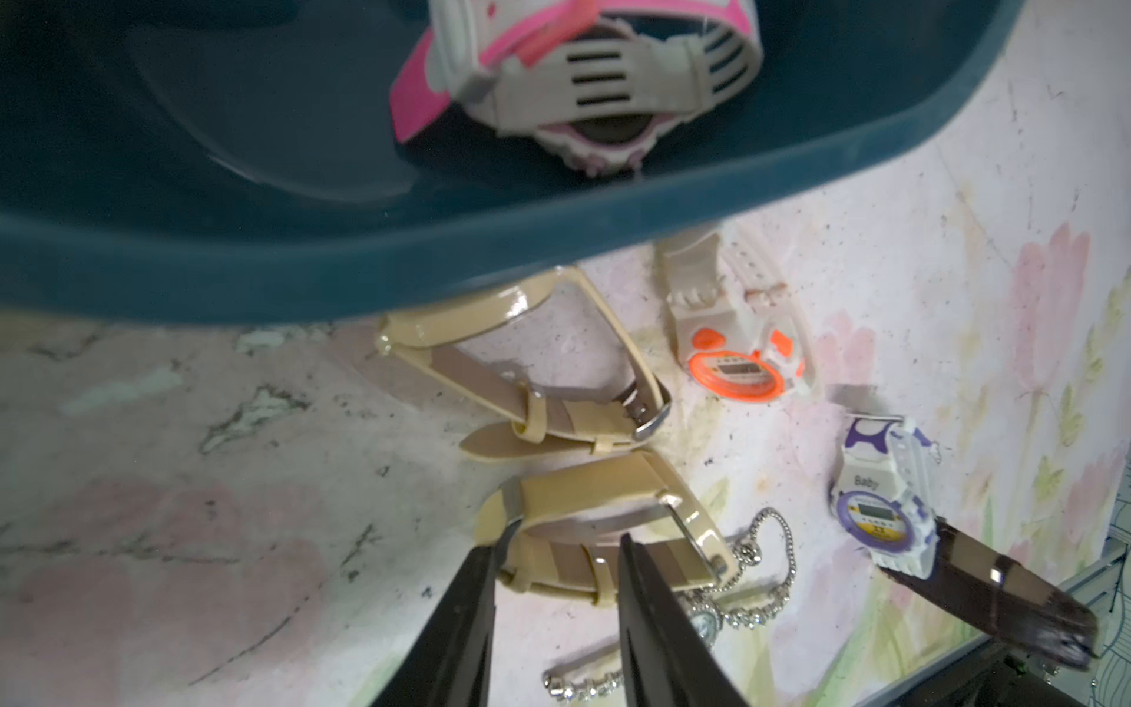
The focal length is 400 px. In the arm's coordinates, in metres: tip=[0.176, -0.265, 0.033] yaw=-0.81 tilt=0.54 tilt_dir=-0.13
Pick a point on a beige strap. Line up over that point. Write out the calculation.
Beige strap: pixel (555, 568)
Where the gripper would land: (537, 537)
Gap right in the picture ≈ 0.004 m
Gap up in the picture ≈ -0.008 m
Picture right, in the arm's axes = (cos(yaw), sin(yaw)) = (cos(-0.81), sin(-0.81)) = (0.689, -0.724)
Picture up, in the arm's axes = (-sin(yaw), cos(yaw)) = (0.724, 0.689)
Move = gap right × picture right + gap up × picture up = 0.004 × (0.689, -0.724) + (-0.008) × (0.724, 0.689) = (-0.003, -0.008) m
Goal = tip + move = (0.176, -0.265) + (-0.003, -0.008) = (0.173, -0.273) m
Distance to move = √((-0.003)² + (-0.008)²) = 0.009 m
Lined up already (within 0.02 m)? 0.009 < 0.02, so yes
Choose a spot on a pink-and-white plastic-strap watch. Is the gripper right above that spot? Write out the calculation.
Pink-and-white plastic-strap watch: pixel (500, 55)
Where the gripper would land: (537, 537)
Gap right in the picture ≈ -0.016 m
Gap up in the picture ≈ 0.097 m
Picture right, in the arm's axes = (cos(yaw), sin(yaw)) = (cos(-0.81), sin(-0.81)) = (0.689, -0.724)
Picture up, in the arm's axes = (-sin(yaw), cos(yaw)) = (0.724, 0.689)
Move = gap right × picture right + gap up × picture up = -0.016 × (0.689, -0.724) + 0.097 × (0.724, 0.689) = (0.059, 0.078) m
Goal = tip + move = (0.176, -0.265) + (0.059, 0.078) = (0.235, -0.187) m
Distance to move = √(0.059² + 0.078²) = 0.098 m
Lined up (within 0.02 m)? 0.098 ≥ 0.02, so no
